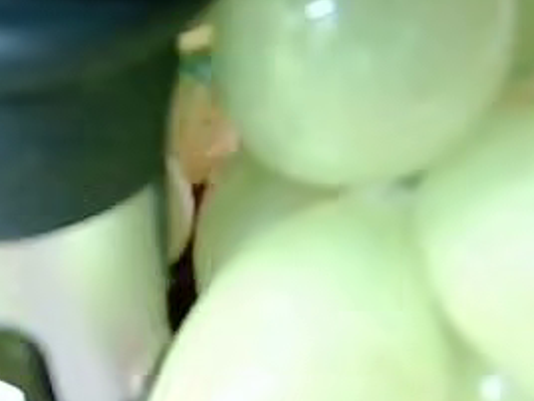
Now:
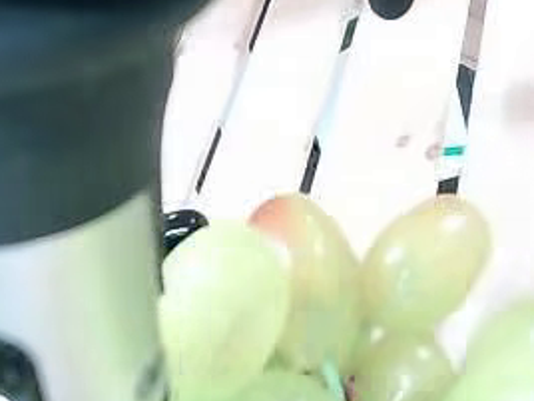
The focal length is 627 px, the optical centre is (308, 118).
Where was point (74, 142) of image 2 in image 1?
on the gripper
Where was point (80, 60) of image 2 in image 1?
on the gripper
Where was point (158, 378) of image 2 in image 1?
on the gripper
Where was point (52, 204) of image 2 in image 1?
on the gripper
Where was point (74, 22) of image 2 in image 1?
on the gripper
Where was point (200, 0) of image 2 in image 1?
on the gripper
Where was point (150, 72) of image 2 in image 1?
on the gripper
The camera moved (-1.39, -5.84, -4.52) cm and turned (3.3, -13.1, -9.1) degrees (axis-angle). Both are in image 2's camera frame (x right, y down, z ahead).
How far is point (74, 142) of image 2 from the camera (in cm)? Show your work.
Same point in image 1: it moves with the camera, so can't triangulate
Depth by eye ~ 6.9 cm
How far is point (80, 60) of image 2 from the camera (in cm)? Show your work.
Same point in image 1: it moves with the camera, so can't triangulate
Depth by eye ~ 6.3 cm
